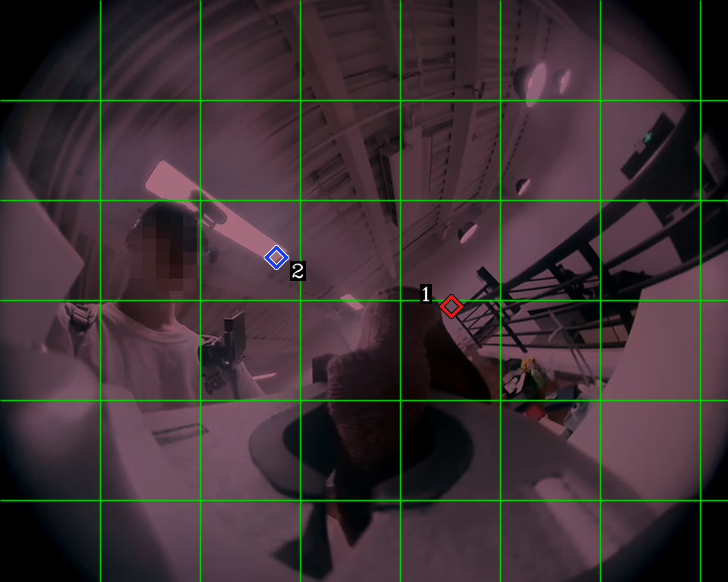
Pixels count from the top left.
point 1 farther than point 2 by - 2.85 metres
